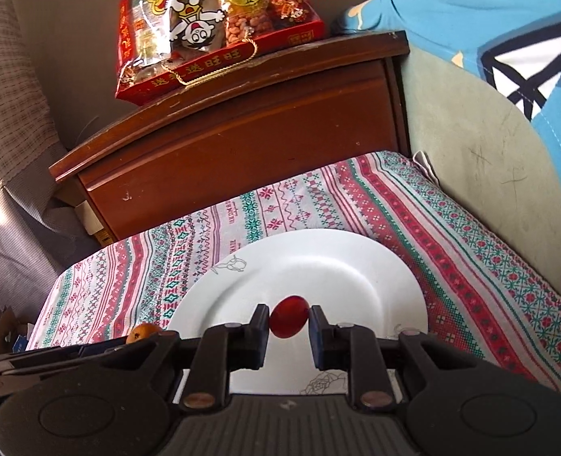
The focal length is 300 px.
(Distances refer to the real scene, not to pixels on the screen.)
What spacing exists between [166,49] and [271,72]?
0.27 m

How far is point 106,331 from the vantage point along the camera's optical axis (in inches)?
10.61

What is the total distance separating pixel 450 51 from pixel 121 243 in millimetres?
442

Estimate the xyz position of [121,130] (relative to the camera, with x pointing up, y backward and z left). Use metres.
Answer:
(0.117, -0.311, 0.189)

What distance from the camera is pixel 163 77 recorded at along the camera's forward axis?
470mm

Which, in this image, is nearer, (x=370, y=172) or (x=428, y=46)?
(x=428, y=46)

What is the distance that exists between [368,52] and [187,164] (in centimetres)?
25.3

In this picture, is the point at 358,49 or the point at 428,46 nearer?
the point at 428,46

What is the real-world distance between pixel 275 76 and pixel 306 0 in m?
0.24

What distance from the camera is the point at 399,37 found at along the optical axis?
275 mm

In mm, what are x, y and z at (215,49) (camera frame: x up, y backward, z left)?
(309, -449, 113)

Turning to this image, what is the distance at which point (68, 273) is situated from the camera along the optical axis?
388mm

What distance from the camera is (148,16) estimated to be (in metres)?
0.41

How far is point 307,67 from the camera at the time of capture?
0.956 feet

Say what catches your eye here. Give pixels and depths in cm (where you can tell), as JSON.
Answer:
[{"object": "plate", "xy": [332, 265], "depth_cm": 25.1}, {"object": "orange", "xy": [142, 331]}, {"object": "small red tomato", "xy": [288, 321], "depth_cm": 13.5}]

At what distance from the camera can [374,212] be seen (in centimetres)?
29.1

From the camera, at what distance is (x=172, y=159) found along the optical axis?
0.35 m

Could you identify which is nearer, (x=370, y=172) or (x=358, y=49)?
(x=358, y=49)
